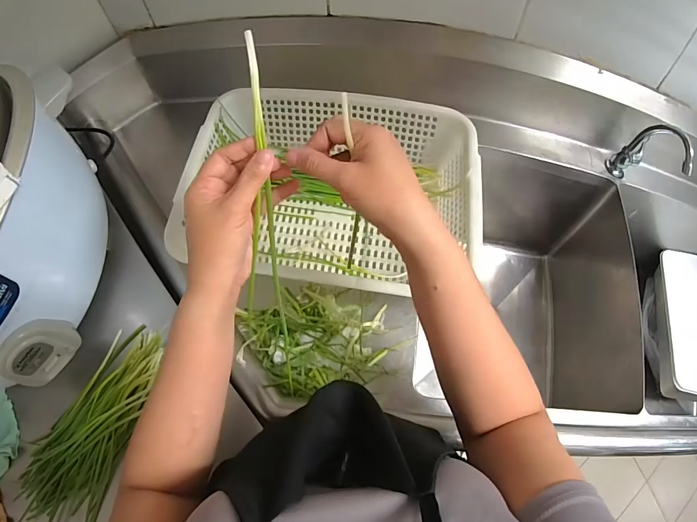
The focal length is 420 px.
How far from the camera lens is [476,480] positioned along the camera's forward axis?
0.250 meters

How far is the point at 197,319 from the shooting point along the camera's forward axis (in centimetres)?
30.4

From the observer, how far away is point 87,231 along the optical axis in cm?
47.7

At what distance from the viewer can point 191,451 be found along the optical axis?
307 mm

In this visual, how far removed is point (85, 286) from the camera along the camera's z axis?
0.479 m

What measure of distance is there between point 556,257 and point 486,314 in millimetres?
773

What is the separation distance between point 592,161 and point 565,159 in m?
0.063

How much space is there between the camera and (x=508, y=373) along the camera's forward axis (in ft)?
1.098

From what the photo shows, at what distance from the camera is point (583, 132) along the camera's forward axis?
738mm

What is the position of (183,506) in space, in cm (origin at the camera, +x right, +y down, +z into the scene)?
(-13.5, 20.5, 29.1)

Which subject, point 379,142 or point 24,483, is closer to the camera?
point 379,142

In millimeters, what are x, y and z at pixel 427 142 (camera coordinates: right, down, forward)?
(127, -188, 643)

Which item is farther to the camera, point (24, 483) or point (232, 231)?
point (24, 483)

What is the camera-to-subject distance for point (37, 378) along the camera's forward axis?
41.9cm

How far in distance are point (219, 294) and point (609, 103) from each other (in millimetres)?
823

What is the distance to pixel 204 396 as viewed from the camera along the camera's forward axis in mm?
314

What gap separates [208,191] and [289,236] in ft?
1.055

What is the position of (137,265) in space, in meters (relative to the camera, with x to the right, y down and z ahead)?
(-0.352, 0.000, 0.650)

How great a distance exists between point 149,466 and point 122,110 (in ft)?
2.256

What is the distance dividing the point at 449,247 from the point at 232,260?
16.1 centimetres
